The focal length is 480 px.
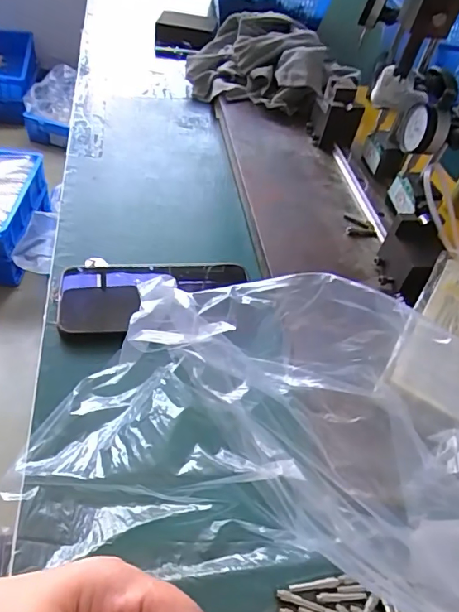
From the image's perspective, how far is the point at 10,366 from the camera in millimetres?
1206

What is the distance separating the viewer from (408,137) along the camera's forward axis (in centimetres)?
41.1

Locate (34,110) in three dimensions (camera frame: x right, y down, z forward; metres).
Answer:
(-0.836, -0.832, 2.003)

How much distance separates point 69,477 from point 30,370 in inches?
40.43

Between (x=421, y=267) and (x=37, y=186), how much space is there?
4.784 feet

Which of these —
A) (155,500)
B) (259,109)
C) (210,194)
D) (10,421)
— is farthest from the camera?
(10,421)

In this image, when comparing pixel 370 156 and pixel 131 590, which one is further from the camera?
pixel 370 156

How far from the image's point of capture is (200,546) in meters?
0.275

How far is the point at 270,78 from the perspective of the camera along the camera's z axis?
2.062 ft

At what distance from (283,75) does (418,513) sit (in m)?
0.521

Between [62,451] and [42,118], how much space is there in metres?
2.021

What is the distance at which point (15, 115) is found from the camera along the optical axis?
6.658 feet

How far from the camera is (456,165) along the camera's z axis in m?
0.583

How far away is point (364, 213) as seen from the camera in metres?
0.490

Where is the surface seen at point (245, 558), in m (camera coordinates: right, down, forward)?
(0.009, 0.146, 0.272)

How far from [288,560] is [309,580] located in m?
0.015

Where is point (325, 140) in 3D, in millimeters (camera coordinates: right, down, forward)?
(110, -191, 570)

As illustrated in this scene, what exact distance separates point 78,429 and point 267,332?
0.137 meters

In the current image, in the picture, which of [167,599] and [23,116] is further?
[23,116]

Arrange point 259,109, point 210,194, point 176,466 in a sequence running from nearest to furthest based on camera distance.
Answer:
point 176,466
point 210,194
point 259,109

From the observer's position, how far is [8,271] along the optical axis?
135.1cm

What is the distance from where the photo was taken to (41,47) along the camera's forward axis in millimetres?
2370

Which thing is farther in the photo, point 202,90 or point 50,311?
point 202,90
